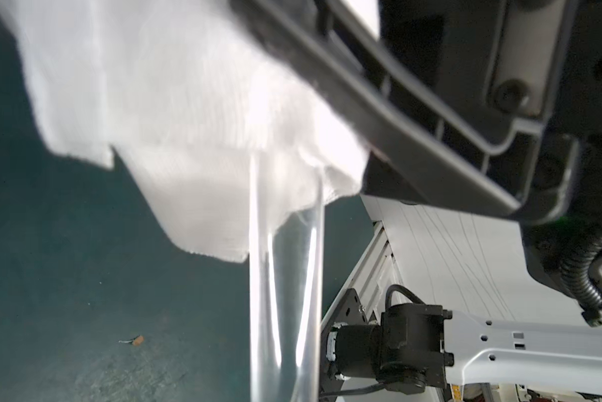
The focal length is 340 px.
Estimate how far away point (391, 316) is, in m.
0.393
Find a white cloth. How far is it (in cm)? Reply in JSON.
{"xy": [166, 104], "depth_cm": 5.0}
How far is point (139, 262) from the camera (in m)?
0.267
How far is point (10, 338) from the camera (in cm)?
19.8
